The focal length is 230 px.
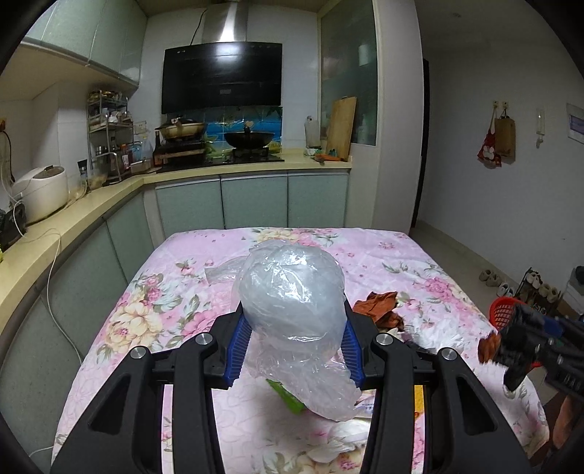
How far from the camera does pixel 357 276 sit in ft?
1.350

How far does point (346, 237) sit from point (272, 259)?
46.7 cm

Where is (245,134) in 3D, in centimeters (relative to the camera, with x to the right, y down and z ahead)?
(-26.1, -60.3, 114.5)

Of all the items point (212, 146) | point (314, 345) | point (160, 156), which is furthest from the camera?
point (212, 146)

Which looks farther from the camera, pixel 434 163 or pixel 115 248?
pixel 434 163

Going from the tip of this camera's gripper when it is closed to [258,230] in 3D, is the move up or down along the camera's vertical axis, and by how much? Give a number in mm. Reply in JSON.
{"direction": "up", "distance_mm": 64}

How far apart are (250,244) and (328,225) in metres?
0.977

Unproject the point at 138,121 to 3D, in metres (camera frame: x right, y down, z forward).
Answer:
(-1.122, -0.884, 1.188)

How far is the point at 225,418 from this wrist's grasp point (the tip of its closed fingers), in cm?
17.0

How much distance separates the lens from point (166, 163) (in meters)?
1.303

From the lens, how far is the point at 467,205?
5.635 feet

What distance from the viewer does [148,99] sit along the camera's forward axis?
3.735 feet

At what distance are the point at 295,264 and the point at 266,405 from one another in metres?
0.195

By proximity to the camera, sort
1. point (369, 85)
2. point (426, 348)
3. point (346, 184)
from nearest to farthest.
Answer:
point (426, 348) < point (369, 85) < point (346, 184)

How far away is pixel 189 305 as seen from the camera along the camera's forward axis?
0.325 meters

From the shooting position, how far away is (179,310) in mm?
314

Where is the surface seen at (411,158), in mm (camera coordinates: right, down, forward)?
(658, -458, 1044)

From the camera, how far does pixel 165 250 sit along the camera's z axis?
45.7cm

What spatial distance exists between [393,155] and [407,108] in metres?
0.283

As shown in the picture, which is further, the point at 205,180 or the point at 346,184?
the point at 346,184

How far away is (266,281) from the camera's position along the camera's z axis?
0.091 metres

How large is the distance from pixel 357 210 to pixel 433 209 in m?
1.528

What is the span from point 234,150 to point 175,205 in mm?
530

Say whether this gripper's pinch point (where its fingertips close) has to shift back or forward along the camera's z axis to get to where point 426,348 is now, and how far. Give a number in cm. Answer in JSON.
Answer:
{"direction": "forward", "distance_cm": 8.2}

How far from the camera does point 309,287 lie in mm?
88

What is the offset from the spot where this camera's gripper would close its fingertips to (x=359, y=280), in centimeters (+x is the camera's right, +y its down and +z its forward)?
(12.7, 3.6, 27.1)
